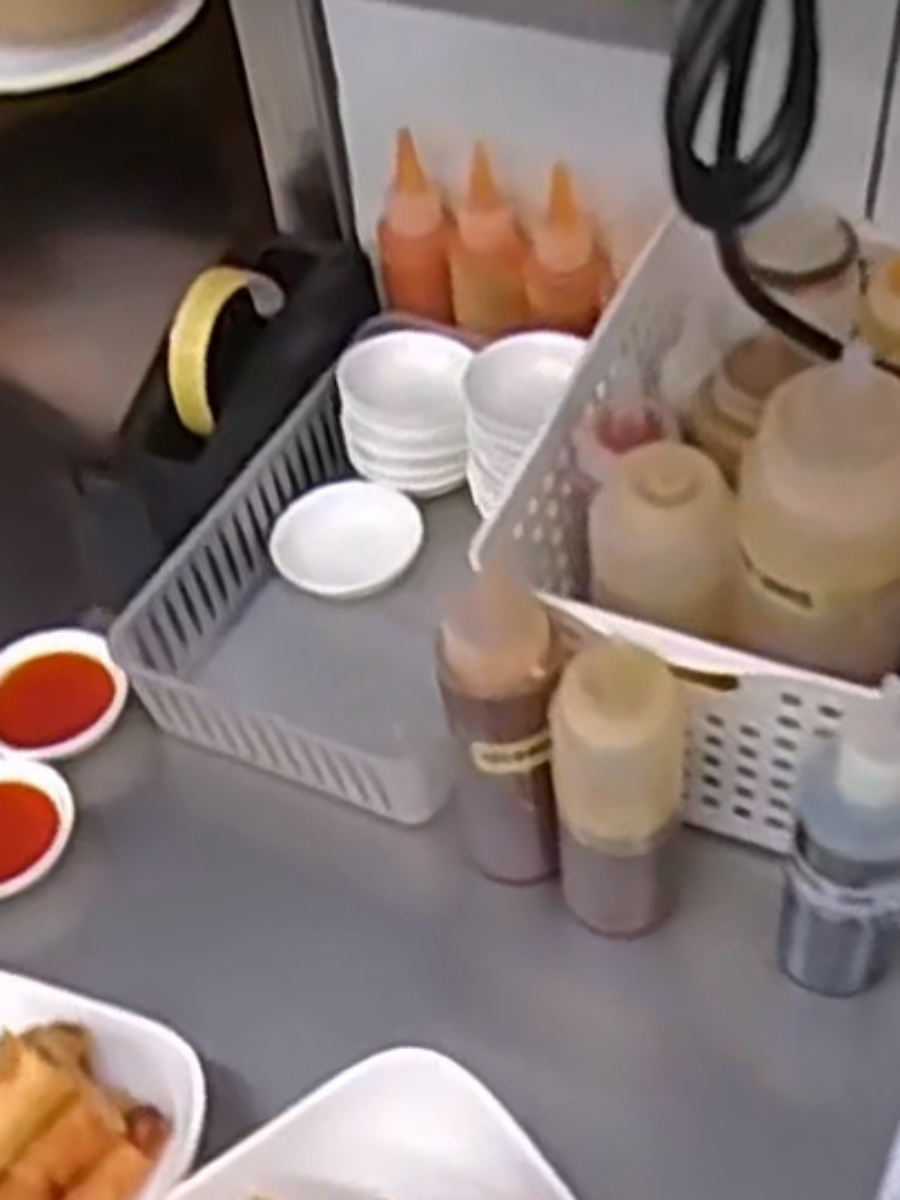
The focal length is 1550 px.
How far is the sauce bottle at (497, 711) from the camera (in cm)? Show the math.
Edges: (497, 574), (497, 882)
Real size: about 12.3 cm
Size in the image = 882 - 574 = 308 px
Distance = focal length * real size / size in the image = 1550 * 12.3 / 308 = 61.9 cm
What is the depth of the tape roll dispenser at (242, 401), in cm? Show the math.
Edges: (364, 255), (82, 583)
Real size: about 21.4 cm
Size in the image = sqrt((364 - 82)^2 + (583 - 255)^2) = 433 px
Distance = focal length * real size / size in the image = 1550 * 21.4 / 433 = 76.6 cm
